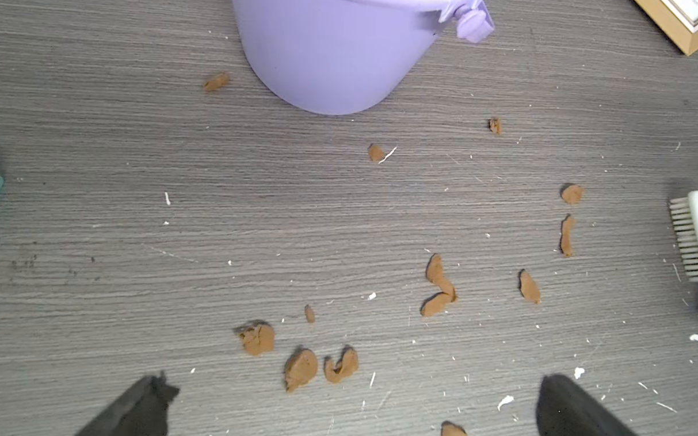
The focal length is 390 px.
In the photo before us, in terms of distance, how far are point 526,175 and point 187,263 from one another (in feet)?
1.018

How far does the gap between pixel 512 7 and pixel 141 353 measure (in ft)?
1.534

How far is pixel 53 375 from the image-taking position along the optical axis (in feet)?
0.854

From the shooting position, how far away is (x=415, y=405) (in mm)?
307

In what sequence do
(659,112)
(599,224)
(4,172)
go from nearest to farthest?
1. (4,172)
2. (599,224)
3. (659,112)

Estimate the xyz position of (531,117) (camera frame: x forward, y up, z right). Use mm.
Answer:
(387, 97, 186)

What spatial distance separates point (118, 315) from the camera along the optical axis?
275mm

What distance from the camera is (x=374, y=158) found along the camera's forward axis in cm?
33.9

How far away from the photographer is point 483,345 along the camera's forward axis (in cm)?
32.8

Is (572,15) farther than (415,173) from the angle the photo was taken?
Yes

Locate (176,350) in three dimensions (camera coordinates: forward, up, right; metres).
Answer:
(0.279, -0.086, -0.121)

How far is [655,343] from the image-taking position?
0.363 m

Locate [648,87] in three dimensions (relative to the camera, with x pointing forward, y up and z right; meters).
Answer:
(0.432, 0.141, 0.342)

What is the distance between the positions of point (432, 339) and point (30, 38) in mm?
396

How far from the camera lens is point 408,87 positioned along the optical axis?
14.26 inches

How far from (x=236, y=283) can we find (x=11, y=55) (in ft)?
0.804

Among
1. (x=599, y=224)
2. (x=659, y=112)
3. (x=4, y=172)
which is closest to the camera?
(x=4, y=172)

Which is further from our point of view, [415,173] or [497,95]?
[497,95]

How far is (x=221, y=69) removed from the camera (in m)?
0.327

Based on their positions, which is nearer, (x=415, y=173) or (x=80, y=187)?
(x=80, y=187)

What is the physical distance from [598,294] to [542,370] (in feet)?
0.293

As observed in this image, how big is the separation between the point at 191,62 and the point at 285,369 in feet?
0.812

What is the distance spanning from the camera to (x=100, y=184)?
28.8 cm
